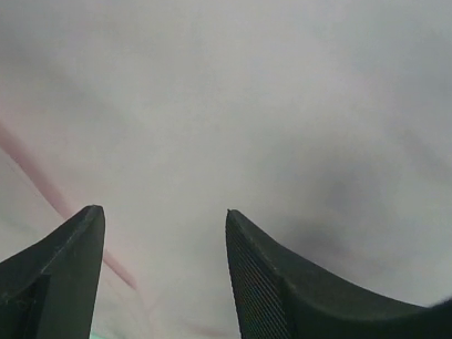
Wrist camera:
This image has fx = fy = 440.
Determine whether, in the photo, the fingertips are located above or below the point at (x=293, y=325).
Above
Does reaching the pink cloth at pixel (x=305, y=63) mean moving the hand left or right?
Right
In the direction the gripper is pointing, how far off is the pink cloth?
Approx. 107 millimeters
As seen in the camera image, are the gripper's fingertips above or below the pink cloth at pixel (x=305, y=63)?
Below
